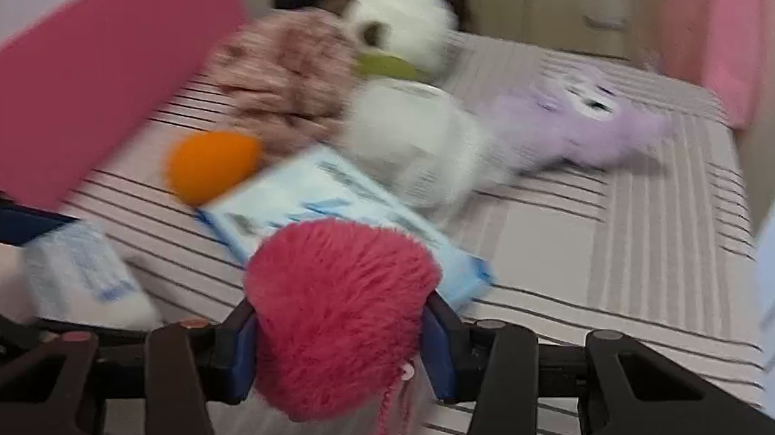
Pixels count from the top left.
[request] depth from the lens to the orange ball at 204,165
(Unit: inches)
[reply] Its depth is about 10.6 inches.
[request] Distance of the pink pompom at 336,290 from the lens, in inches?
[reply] Roughly 5.0 inches from the viewpoint.
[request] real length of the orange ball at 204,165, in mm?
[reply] close to 51 millimetres
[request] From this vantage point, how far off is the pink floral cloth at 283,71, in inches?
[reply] It's about 11.7 inches away.
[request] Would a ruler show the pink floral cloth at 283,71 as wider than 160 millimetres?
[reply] No.
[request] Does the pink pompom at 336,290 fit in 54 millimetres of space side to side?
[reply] Yes.
